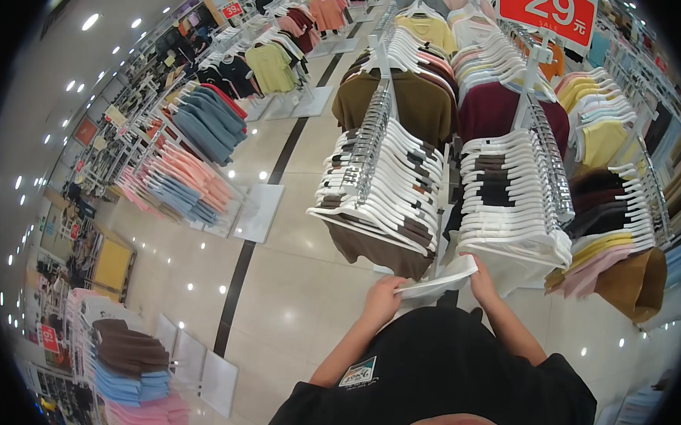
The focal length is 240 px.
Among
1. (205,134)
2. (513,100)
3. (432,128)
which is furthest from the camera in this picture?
(205,134)

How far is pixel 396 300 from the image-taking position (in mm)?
511

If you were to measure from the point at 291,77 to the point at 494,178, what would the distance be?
2.227m

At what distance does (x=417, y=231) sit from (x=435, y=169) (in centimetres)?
21.9

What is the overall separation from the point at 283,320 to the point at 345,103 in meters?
1.655

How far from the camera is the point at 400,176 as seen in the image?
2.012ft

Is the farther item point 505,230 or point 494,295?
point 505,230

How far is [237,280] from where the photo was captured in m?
2.109

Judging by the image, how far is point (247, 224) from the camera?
2.317m

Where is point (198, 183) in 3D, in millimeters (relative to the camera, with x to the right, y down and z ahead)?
(-934, -193, 1342)

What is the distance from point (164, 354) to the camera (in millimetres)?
1048

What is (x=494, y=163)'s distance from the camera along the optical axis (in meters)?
0.566

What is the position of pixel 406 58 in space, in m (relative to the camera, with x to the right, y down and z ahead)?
(0.208, -0.500, 0.619)

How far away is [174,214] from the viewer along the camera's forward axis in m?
1.676

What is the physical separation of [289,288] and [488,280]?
5.647 feet

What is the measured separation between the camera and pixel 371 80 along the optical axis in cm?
67.1

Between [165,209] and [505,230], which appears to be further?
[165,209]

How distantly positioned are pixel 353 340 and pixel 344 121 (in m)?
0.745

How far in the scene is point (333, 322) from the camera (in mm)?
1620

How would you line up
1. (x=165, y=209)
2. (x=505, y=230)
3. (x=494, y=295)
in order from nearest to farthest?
(x=494, y=295), (x=505, y=230), (x=165, y=209)

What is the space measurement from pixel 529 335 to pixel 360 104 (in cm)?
84.8

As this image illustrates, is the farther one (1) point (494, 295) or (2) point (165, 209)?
(2) point (165, 209)

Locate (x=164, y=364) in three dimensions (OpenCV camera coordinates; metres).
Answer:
(-1.232, 1.032, 1.014)
